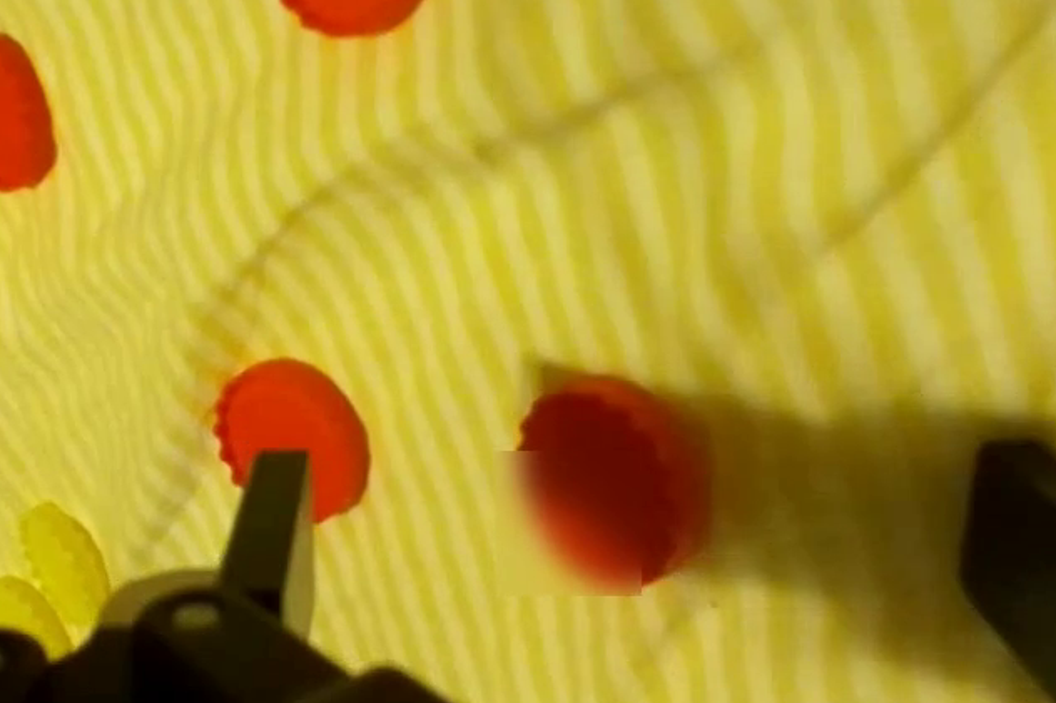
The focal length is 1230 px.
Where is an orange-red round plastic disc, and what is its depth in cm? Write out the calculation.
Location: (617, 481)
Edges: (568, 378), (660, 578)
Size in the image = sqrt((660 - 568)^2 + (578 - 378)^2) = 220 px
True size ≈ 3.2 cm
Distance = focal length * true size / size in the image = 1230 * 3.2 / 220 = 17.9 cm
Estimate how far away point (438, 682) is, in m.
0.222
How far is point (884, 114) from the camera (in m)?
0.141
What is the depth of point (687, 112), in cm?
15.6
